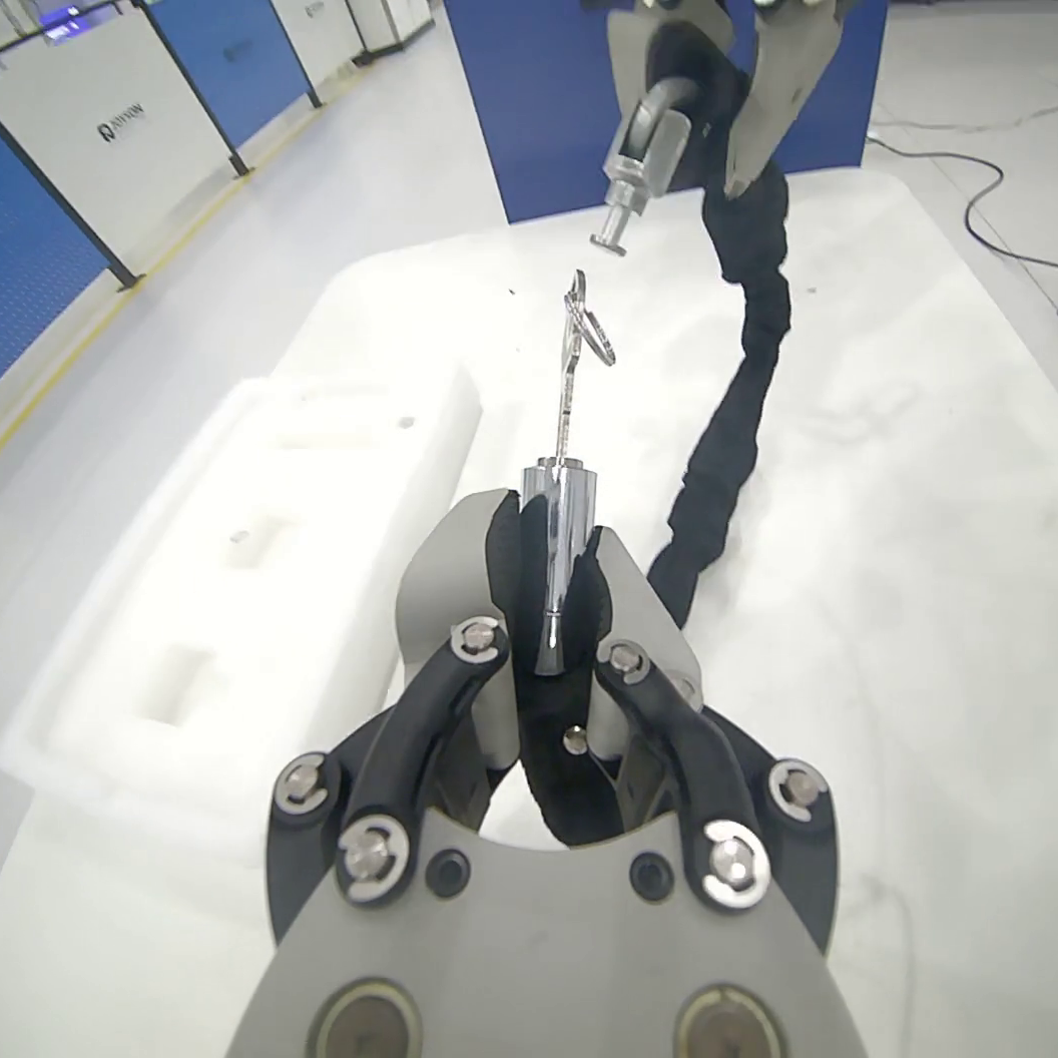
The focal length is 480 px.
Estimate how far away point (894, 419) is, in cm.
27.3
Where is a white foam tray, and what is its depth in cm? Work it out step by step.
Pixel: (230, 640)
Edges: (131, 824), (387, 389)
Span in the image = √((387 − 131)² + (824 − 389)²) = 505 px
Real span ≈ 28.8 cm
Depth = focal length × real span / span in the image = 480 × 28.8 / 505 = 27.4 cm
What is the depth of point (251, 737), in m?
0.21
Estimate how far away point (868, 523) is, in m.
0.24
